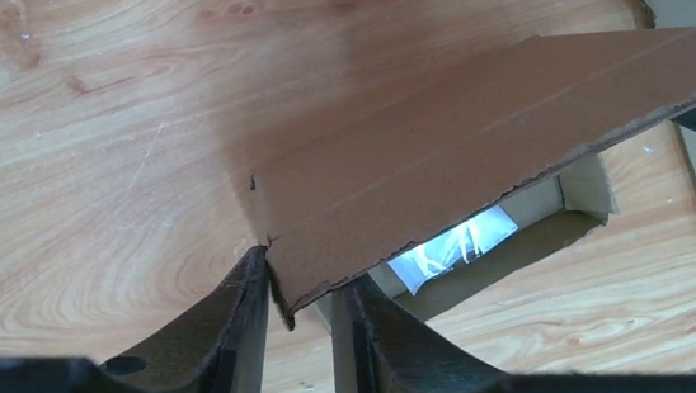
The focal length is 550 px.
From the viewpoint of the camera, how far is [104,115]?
0.218 m

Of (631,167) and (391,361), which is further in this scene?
(631,167)

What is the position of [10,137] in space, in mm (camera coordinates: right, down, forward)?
(-137, -24, 212)

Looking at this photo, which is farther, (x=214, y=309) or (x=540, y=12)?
(x=540, y=12)

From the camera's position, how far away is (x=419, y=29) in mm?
237

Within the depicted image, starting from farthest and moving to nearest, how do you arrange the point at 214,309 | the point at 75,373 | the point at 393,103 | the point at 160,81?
the point at 393,103, the point at 160,81, the point at 214,309, the point at 75,373

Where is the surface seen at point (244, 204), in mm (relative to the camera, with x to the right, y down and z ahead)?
(-46, 4, 237)

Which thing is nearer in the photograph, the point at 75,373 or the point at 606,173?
the point at 75,373

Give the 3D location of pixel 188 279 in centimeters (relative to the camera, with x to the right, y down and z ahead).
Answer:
(-7.1, 3.7, 23.9)

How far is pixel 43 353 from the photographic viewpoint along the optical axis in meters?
0.232

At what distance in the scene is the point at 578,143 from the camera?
5.00 inches

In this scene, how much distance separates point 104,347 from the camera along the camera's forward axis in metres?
0.237

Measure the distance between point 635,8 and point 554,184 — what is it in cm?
8.6

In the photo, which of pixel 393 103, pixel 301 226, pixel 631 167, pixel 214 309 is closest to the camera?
pixel 214 309

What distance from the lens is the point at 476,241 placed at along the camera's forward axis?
25.0 cm

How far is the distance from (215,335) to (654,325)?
0.277m

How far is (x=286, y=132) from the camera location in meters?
0.234

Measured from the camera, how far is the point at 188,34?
0.218 meters

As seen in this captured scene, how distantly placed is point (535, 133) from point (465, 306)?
0.150 meters

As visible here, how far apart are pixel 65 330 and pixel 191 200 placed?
81 mm

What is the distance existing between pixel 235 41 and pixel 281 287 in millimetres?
133

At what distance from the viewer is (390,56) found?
0.237m

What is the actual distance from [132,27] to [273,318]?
0.140 meters
